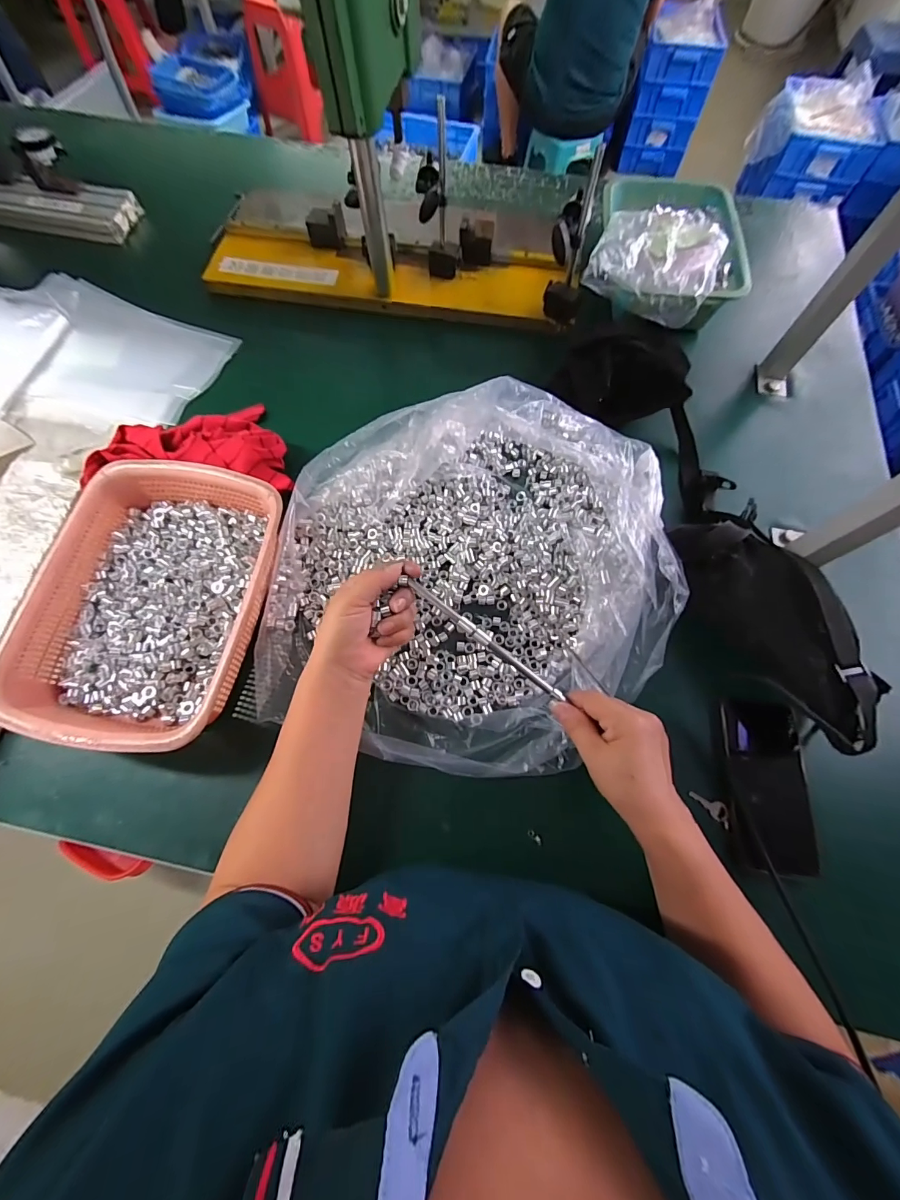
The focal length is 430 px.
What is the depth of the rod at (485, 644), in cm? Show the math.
Endpoints: (401, 577), (566, 702)
Physical size ≈ 19.9 cm
Apparent size = √((566 - 401)² + (702 - 577)²) = 207 px
Distance = focal length × physical size / apparent size = 430 × 19.9 / 207 = 41.3 cm
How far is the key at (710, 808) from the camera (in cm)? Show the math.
Endpoints: (689, 791), (728, 829)
Physical size ≈ 5.4 cm
Apparent size = √((728 - 689)² + (829 - 791)²) = 54 px
Distance = focal length × physical size / apparent size = 430 × 5.4 / 54 = 43.0 cm
